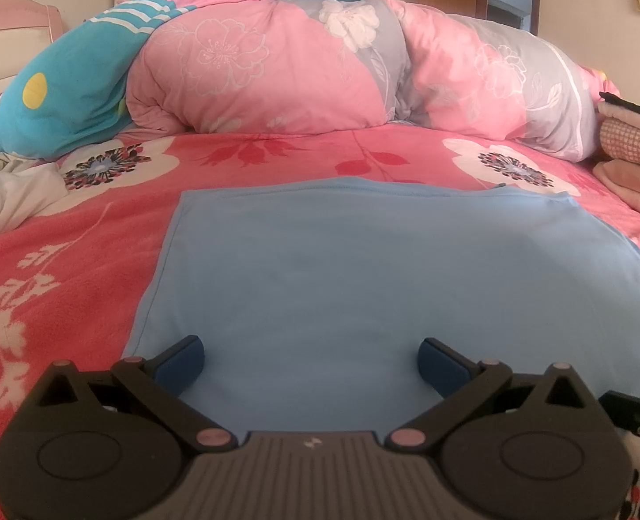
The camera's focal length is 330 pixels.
> What is the Euclidean distance between the pink flowered bed at (44, 271) and the light blue cloth at (397, 271), in centimetres?
Best guess: 24.5 cm.
> Would you say the spot at pixel (548, 225) or the spot at pixel (200, 296) is farther from the camera?
It's the spot at pixel (548, 225).
> What distance separates the light blue cloth at (397, 271) from the camera, in centimetres?
Approximately 19.5 cm.
> Now find how far the spot at pixel (125, 269) is from the spot at pixel (210, 367). I need it in centimetres.
Estimated: 9.7 cm.
> I need to know which of the spot at pixel (125, 269) and the spot at pixel (210, 367) is farther from the camera.
the spot at pixel (125, 269)
> the depth at the pink flowered bed at (44, 271), in centimetres?
17.5 cm or so.
> Estimate the camera's range to the spot at pixel (341, 218). I need it in centimetres.
That's 24.4 cm.
> Quick one: the spot at pixel (305, 416) or the spot at pixel (491, 387), which is farther out from the camera?
The more distant is the spot at pixel (305, 416).
